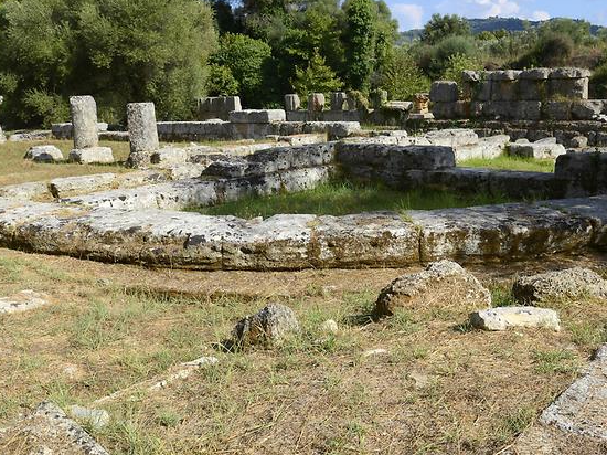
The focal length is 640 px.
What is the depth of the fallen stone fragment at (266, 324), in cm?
373.6
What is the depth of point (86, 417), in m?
2.783
